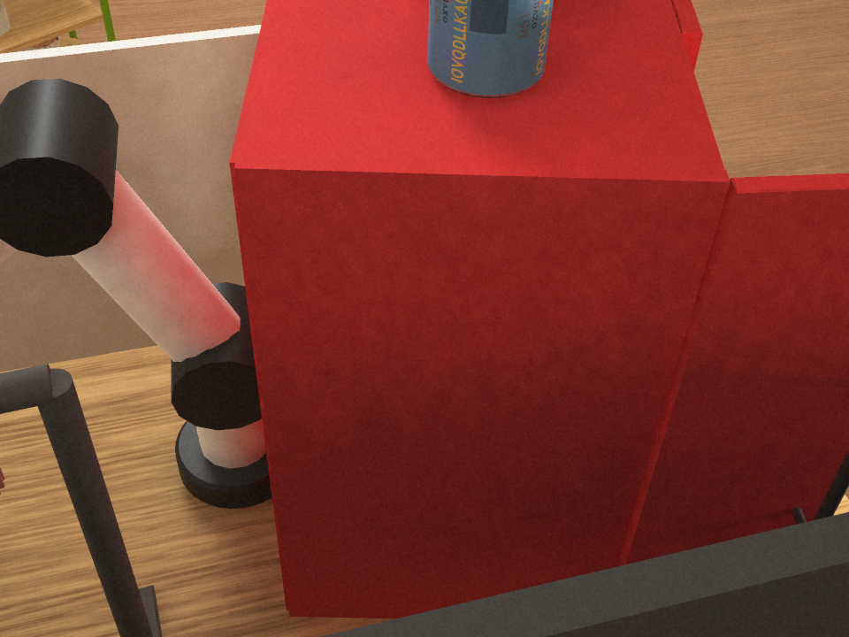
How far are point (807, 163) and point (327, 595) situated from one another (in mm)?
2009

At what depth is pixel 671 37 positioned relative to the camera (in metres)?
0.70

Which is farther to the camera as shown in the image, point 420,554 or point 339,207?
point 420,554

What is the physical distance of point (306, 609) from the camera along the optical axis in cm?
92.7

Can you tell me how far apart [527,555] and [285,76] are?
438mm

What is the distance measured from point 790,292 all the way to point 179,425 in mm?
661

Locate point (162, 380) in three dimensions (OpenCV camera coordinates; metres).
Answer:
(-0.282, 0.067, 1.128)

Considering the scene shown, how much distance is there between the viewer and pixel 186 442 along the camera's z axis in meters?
1.03

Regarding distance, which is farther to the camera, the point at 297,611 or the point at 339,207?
the point at 297,611

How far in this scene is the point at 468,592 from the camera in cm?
90.4

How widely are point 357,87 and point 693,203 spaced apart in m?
0.21

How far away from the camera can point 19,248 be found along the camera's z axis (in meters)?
0.76

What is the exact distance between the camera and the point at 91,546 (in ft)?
2.41

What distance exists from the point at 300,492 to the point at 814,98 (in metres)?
2.34

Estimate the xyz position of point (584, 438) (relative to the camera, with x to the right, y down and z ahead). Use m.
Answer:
(0.115, 0.086, 0.753)

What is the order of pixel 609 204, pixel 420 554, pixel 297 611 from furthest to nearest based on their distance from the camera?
pixel 297 611
pixel 420 554
pixel 609 204

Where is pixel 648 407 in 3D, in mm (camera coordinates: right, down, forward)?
(155, 62, 729)

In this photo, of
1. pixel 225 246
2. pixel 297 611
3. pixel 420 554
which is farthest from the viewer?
pixel 225 246

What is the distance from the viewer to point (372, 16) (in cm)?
70.9

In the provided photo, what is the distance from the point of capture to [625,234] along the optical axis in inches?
24.33

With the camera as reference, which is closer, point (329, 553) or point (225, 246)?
point (329, 553)

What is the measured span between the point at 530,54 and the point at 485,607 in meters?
0.36

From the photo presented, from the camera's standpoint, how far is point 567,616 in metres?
0.38
